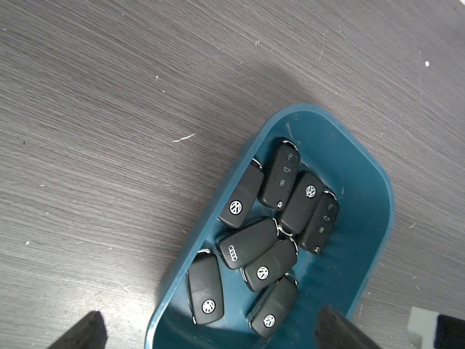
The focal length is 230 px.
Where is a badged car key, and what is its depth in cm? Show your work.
Pixel: (244, 244)
Edge pixels: (222, 257), (277, 230)
Apparent span = √((277 - 222)² + (257 - 230)²) = 61 px
Real span ≈ 6.4 cm
Depth = focal length · real span / apparent span = 230 · 6.4 / 61 = 24.1 cm
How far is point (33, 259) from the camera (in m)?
0.192
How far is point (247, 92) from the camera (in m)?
0.241
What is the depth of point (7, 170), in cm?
18.3
